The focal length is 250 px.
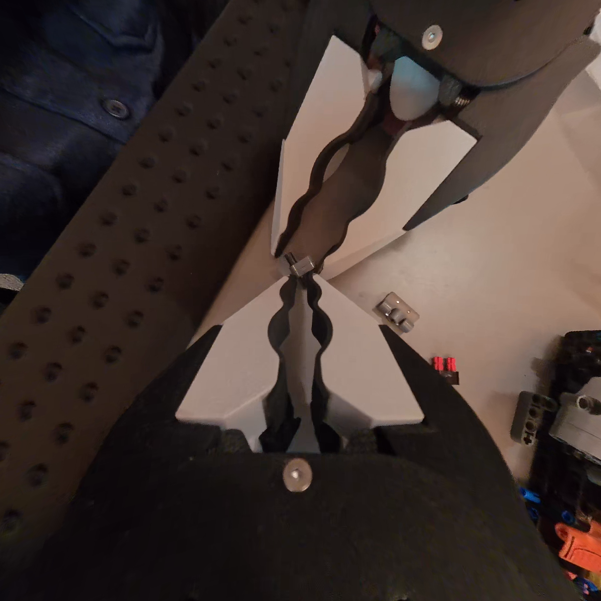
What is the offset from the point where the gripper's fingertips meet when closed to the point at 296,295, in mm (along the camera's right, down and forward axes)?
(-3, 11, 13)

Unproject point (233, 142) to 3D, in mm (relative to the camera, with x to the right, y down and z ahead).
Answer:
(-42, -100, 160)

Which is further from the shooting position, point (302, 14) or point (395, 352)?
point (302, 14)

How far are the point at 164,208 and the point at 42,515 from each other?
16.8 cm

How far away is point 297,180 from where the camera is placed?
0.419 feet

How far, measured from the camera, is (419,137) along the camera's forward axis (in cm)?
10.1

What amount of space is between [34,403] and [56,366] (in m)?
0.020

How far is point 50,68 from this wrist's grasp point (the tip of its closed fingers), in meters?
0.199

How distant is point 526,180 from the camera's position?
0.184 m

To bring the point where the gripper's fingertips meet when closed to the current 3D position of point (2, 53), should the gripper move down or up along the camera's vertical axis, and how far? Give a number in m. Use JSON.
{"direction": "up", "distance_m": 0.122}

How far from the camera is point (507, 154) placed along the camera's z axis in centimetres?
9.2

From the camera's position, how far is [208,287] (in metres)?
0.149

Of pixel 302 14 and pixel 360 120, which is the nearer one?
pixel 360 120

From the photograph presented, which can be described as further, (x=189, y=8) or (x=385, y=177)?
(x=189, y=8)

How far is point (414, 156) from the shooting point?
0.104 meters

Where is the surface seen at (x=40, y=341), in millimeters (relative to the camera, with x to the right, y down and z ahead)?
(-141, 22, 137)

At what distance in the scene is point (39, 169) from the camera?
14.5 cm

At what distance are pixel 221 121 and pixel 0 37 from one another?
0.391 ft

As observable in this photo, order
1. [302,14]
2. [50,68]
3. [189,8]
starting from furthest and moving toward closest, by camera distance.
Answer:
1. [189,8]
2. [302,14]
3. [50,68]

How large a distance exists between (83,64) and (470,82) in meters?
0.228

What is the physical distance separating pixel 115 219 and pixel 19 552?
17.2 centimetres

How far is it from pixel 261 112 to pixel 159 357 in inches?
6.45

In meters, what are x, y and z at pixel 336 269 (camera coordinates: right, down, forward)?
(0.021, -0.018, 0.147)

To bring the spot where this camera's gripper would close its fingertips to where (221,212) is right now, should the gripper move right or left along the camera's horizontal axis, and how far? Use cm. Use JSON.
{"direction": "left", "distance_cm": 4.8}

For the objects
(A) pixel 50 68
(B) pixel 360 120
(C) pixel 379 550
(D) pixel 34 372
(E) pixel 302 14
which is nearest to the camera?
(C) pixel 379 550

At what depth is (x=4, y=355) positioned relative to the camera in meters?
0.135

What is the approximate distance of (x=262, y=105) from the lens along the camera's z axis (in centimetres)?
16.5
